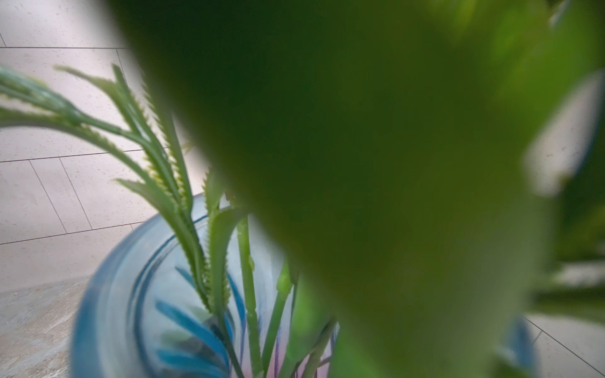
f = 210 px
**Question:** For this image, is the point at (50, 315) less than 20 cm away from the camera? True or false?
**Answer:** False

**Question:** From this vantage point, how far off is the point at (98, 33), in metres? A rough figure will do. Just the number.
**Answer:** 0.30

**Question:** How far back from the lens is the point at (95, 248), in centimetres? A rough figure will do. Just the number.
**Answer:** 37

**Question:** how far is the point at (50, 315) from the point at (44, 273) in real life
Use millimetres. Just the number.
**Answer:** 78

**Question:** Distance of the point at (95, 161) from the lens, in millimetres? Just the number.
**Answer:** 339

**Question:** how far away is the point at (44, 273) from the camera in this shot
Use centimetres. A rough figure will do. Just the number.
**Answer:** 36

